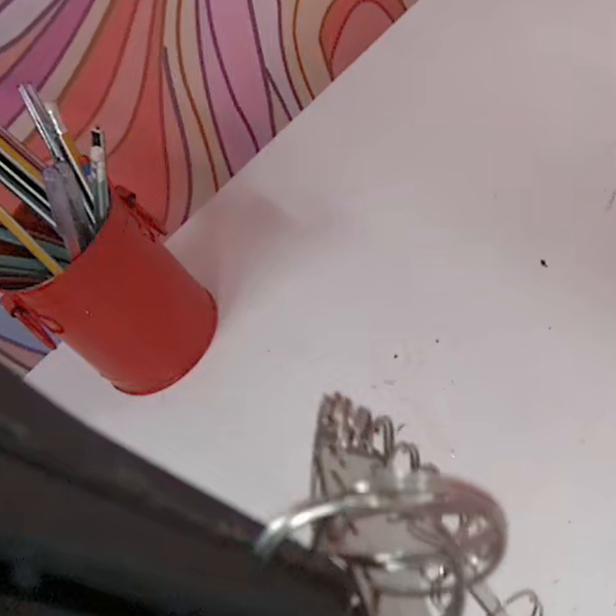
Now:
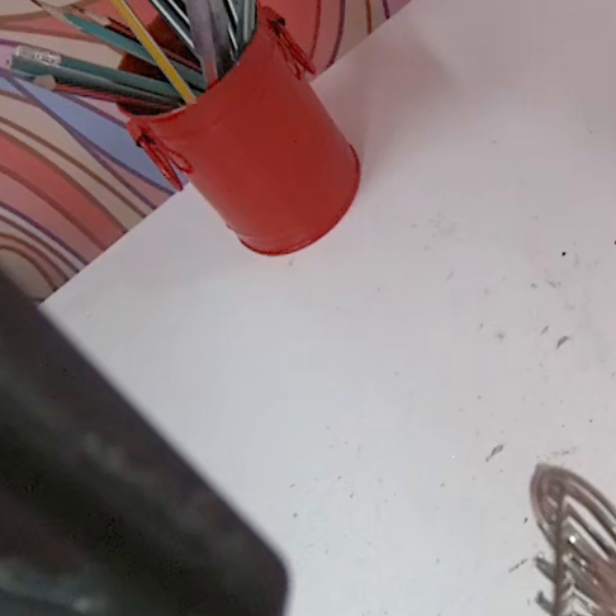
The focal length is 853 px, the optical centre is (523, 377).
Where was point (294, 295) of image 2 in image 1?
[166, 427]
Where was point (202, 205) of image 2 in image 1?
[75, 360]
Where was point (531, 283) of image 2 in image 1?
[371, 384]
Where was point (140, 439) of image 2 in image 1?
moved
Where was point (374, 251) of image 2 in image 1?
[235, 378]
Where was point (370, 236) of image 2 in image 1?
[231, 365]
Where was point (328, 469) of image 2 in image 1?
hidden
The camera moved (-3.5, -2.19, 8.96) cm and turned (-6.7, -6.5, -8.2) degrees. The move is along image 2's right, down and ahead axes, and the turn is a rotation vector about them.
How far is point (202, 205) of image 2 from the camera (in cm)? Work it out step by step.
In image 1: (75, 360)
Lens distortion: small, but non-square pixels can throw off triangulation
Depth by eye ≈ 58.3 cm
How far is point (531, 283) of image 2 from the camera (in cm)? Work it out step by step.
In image 1: (371, 384)
Lens distortion: small
Without the rotation = (371, 384) rotated by (6.7, 6.5, 8.2) degrees = (476, 270)
Parallax in x = 476 − 531 = -55 px
Pixels from centre = 476 − 523 = -47 px
Depth = (focal length × move right − pixels from centre × move ahead) ÷ parallax = (853 × (-3.5) − (-47) × 8.96) ÷ (-55) = (-2985.5 − (-421.12)) ÷ (-55) = -2564.38 ÷ (-55) = 46.6 cm
